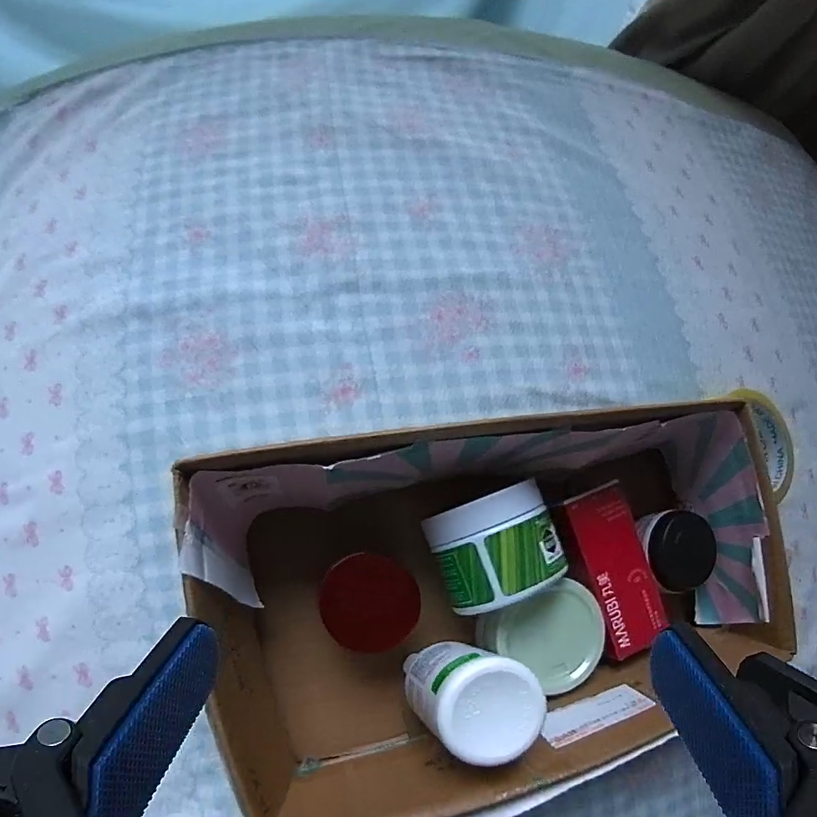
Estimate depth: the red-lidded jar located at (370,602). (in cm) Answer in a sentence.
The red-lidded jar located at (370,602) sits about 25.7 centimetres away.

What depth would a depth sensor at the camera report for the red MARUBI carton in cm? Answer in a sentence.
That's 29.2 centimetres.

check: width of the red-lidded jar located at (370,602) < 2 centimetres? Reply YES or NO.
NO

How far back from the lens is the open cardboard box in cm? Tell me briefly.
21.2 centimetres from the camera.

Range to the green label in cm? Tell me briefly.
Depth: 25.2 centimetres.

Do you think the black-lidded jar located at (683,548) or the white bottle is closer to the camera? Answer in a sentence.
The white bottle is closer to the camera.

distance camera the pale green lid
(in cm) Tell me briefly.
Roughly 27.8 centimetres.

